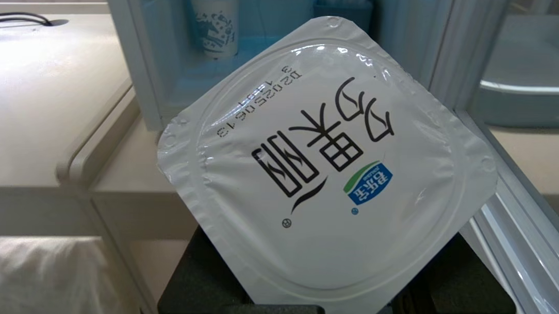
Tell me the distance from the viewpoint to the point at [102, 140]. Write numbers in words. Four hundred nine millimetres.
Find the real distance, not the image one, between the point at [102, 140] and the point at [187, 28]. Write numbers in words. Two hundred three millimetres.
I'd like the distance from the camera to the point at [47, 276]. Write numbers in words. Six hundred seventy-six millimetres.
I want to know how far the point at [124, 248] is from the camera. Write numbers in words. Four hundred sixty-eight millimetres.
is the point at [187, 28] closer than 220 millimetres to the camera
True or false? False.
